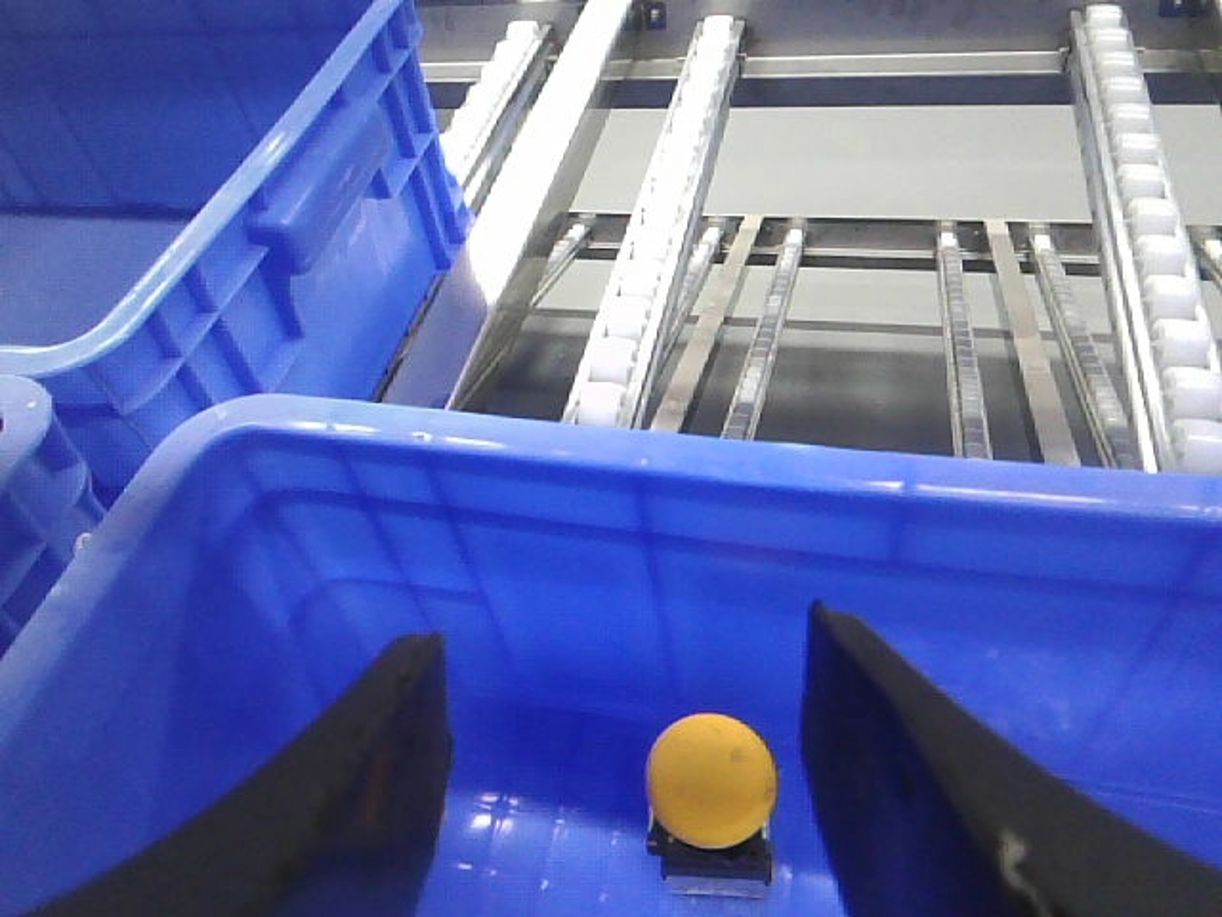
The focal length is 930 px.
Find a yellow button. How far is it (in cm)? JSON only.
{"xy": [711, 774], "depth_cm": 26.9}
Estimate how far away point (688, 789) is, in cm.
26.8
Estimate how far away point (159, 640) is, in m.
0.26
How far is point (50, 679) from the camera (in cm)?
23.0
